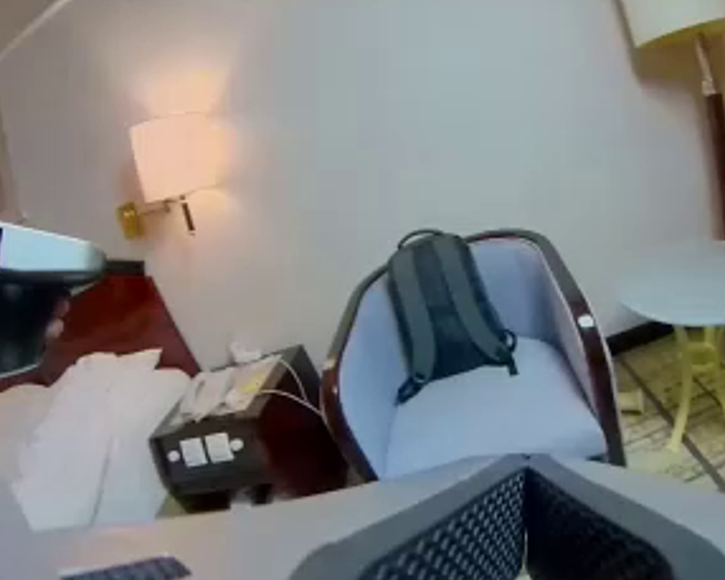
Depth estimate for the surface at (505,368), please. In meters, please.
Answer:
1.099 m.
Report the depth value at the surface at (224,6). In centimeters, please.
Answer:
124.8 cm.
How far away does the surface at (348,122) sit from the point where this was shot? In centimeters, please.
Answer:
130.4 cm.
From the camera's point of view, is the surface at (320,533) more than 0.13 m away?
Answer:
No.
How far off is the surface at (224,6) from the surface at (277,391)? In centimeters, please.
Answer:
135.2 cm.
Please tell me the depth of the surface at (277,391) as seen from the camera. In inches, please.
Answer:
54.5 in.
